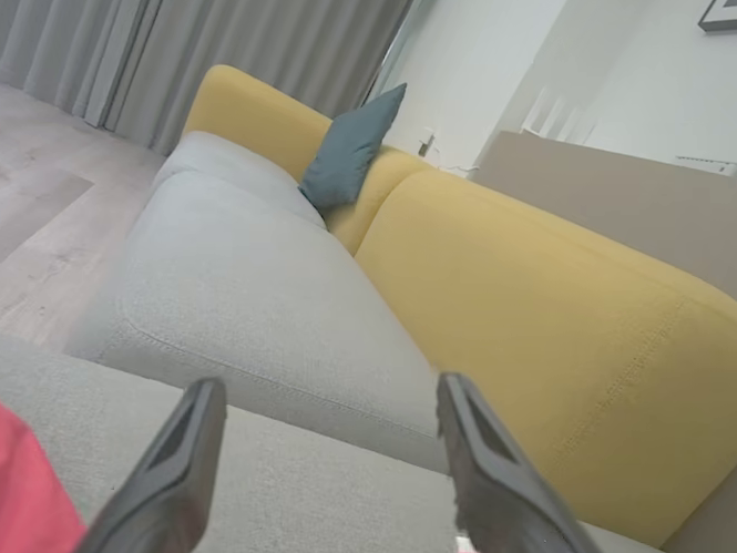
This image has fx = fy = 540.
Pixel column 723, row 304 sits seventy-four centimetres from the camera.
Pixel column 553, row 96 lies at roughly one hundred ninety-five centimetres from the camera.
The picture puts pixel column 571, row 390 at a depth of seventy-four centimetres.
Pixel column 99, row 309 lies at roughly sixty-three centimetres from the camera.
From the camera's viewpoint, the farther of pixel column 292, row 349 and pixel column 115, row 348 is pixel column 292, row 349.
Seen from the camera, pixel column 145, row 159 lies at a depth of three hundred seventeen centimetres.
